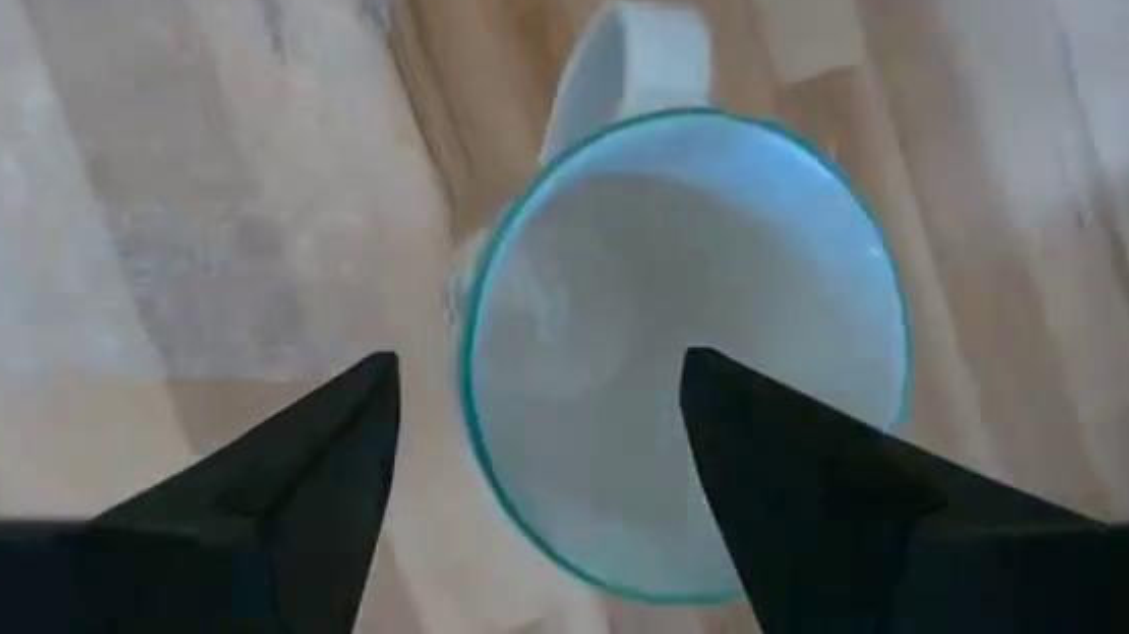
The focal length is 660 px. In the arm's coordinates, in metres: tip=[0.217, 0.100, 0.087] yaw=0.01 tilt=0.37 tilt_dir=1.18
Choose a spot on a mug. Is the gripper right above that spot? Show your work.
Mug: pixel (684, 238)
Where the gripper would land: (479, 323)
Error right in the picture ≈ 0.031 m
Error up in the picture ≈ 0.025 m
Picture right, in the arm's axes = (cos(yaw), sin(yaw)) = (cos(0.01), sin(0.01)) = (1.000, 0.010)
Picture up, in the arm's axes = (-sin(yaw), cos(yaw)) = (-0.010, 1.000)
Move = error right × picture right + error up × picture up = 0.031 × (1.000, 0.010) + 0.025 × (-0.010, 1.000) = (0.031, 0.025) m
Goal = tip + move = (0.217, 0.100) + (0.031, 0.025) = (0.248, 0.125) m
Distance to move = √(0.031² + 0.025²) = 0.040 m
Lined up (within 0.02 m)? 0.040 ≥ 0.02, so no
